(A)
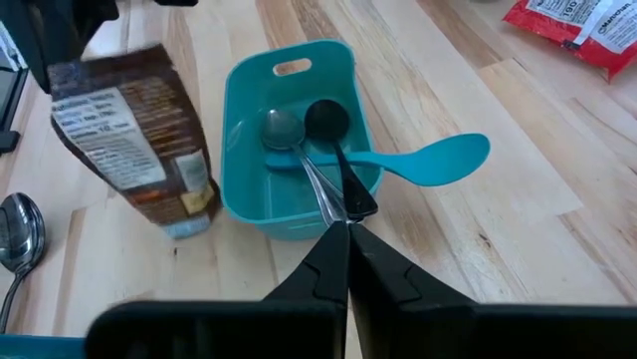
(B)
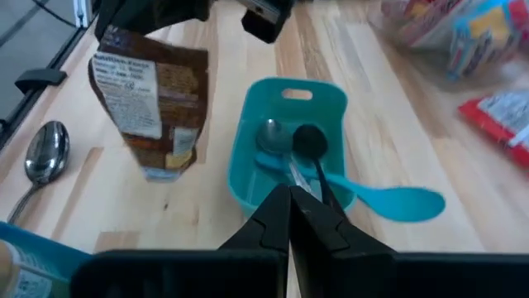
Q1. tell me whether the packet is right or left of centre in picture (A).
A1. left

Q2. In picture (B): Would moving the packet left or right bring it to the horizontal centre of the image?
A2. right

